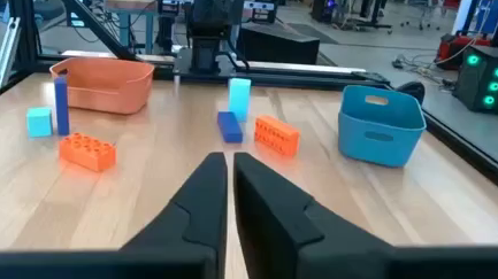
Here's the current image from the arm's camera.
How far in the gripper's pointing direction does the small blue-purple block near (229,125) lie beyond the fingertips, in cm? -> 39.3 cm.
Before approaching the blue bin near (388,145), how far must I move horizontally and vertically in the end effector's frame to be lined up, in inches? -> 8.8 in right, 6.0 in down.
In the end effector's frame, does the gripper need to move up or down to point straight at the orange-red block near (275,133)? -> Down.
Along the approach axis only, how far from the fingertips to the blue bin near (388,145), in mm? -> 317 mm.
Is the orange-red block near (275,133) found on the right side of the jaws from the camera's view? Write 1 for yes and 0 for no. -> 1
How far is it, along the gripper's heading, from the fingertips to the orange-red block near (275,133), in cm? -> 35.1 cm.
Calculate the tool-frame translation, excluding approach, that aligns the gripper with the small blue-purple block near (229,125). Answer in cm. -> 3.3 cm right, 15.8 cm down.
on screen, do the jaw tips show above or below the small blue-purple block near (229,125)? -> Below.
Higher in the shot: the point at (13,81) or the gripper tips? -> The point at (13,81).
